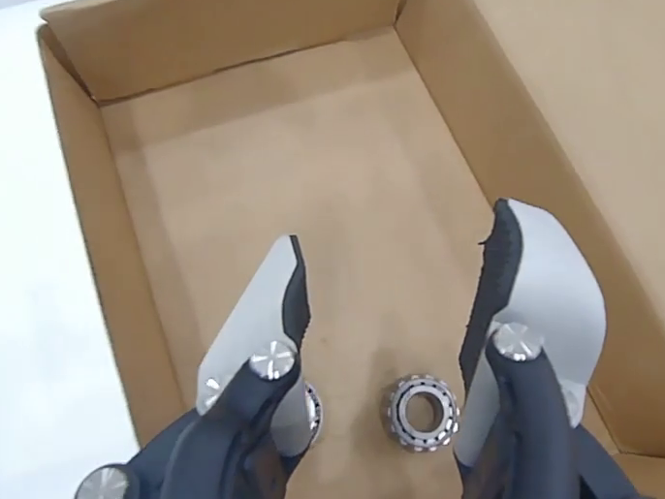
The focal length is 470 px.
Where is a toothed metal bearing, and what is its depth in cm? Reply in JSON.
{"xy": [414, 391], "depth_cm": 22.5}
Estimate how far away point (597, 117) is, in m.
0.23
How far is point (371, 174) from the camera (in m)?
0.28
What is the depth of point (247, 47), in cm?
28.2
